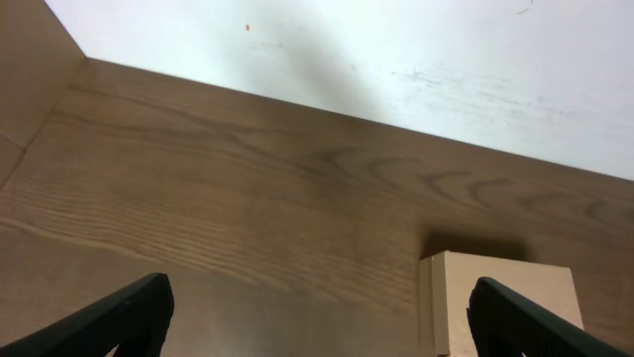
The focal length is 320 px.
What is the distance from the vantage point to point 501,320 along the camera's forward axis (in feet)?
0.259

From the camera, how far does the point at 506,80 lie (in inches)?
19.66

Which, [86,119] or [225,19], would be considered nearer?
[225,19]

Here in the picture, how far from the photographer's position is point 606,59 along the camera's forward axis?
1.418 feet

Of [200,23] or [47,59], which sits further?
[47,59]

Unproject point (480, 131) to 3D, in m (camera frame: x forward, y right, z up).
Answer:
(0.628, 0.317, 0.093)

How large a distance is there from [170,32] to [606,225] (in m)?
0.891

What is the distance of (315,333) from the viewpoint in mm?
499

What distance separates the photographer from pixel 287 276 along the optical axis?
1.739ft

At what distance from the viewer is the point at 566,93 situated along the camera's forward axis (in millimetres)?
498

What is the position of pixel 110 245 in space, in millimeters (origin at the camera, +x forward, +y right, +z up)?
(521, -342, -109)

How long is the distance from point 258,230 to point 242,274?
0.076m

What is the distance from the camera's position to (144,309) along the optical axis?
8.3 centimetres

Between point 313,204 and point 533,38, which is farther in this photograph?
point 313,204

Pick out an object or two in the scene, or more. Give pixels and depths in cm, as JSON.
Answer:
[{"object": "container", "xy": [540, 287], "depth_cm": 45.6}, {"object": "tan panel", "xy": [28, 68], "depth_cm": 54.2}]

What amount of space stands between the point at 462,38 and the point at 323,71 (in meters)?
0.226

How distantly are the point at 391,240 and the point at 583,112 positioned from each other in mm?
382

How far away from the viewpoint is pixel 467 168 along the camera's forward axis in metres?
0.643
